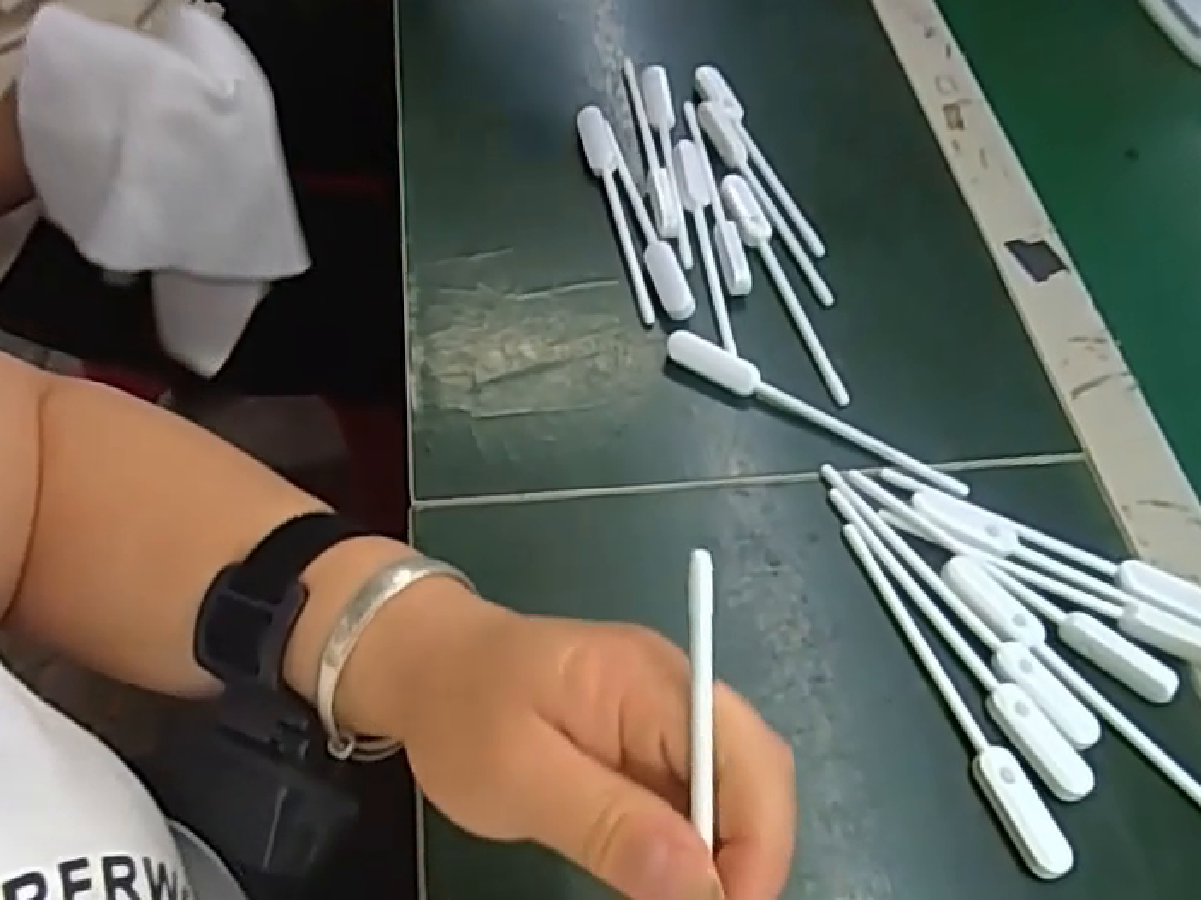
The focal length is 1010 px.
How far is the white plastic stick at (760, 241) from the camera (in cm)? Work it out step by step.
Edges: (726, 175), (846, 406)
True size ≈ 12.5 cm
Size in the image = sqrt((846 - 726)^2 + (406 - 175)^2) = 260 px
Depth = focal length * true size / size in the image = 1010 * 12.5 / 260 = 48.6 cm
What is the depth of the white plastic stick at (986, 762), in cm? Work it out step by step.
Edges: (849, 524), (1059, 877)
True size ≈ 15.2 cm
Size in the image = sqrt((1059 - 849)^2 + (877 - 524)^2) = 411 px
Depth = focal length * true size / size in the image = 1010 * 15.2 / 411 = 37.4 cm
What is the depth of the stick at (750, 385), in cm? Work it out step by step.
Edges: (667, 340), (969, 492)
True size ≈ 14.6 cm
Size in the image = sqrt((969 - 667)^2 + (492 - 340)^2) = 338 px
Depth = focal length * true size / size in the image = 1010 * 14.6 / 338 = 43.6 cm
